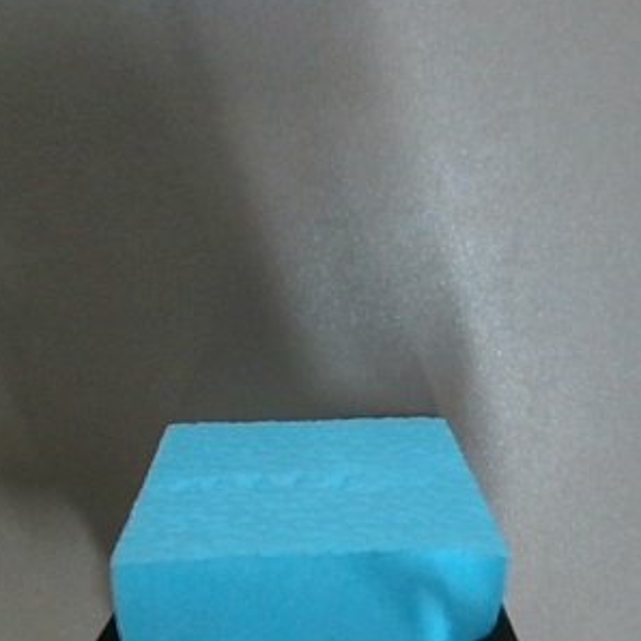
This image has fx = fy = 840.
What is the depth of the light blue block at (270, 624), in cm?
12.6
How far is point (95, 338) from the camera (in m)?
0.166
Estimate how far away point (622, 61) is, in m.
0.166
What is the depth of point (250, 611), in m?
0.124
